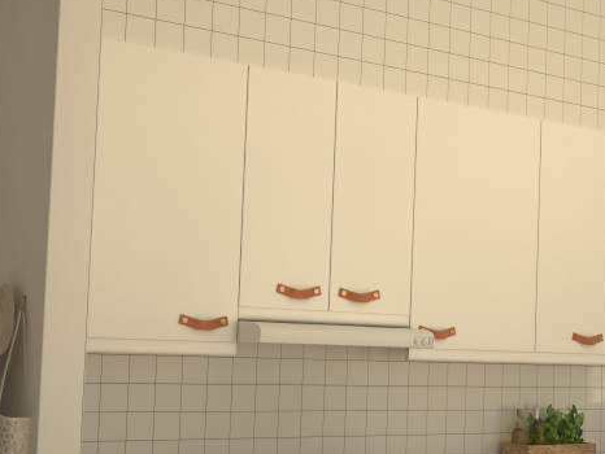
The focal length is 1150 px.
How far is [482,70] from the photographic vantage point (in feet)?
14.3

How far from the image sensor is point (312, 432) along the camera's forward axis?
168 inches

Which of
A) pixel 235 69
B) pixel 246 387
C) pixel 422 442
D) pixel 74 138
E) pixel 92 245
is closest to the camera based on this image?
pixel 74 138

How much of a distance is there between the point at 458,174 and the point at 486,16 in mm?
633

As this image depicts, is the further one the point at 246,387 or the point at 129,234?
the point at 246,387

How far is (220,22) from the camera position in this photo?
3.82m

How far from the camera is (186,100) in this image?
373 centimetres

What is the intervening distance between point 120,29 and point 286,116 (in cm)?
62

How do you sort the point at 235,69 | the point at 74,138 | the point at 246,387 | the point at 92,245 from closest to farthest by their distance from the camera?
the point at 74,138 → the point at 92,245 → the point at 235,69 → the point at 246,387

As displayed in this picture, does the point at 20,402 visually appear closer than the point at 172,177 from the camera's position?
Yes

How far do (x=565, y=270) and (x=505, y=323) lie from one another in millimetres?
376

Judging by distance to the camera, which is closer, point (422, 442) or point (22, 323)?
point (22, 323)

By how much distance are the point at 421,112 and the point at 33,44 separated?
1.42 meters

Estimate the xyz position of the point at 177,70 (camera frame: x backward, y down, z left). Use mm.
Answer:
(-3720, -492, 392)

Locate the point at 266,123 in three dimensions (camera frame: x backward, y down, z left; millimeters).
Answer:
(-3870, -341, 116)

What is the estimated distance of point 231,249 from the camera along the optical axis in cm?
377

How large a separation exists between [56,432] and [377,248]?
137 cm

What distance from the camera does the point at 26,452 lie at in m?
3.17

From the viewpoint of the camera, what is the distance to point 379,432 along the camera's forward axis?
4407 millimetres

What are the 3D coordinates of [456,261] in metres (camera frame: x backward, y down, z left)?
(-4.23, 0.13, -0.57)

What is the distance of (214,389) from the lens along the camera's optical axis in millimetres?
4073

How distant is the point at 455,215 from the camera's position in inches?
167

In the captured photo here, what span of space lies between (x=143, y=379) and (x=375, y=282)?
34.0 inches
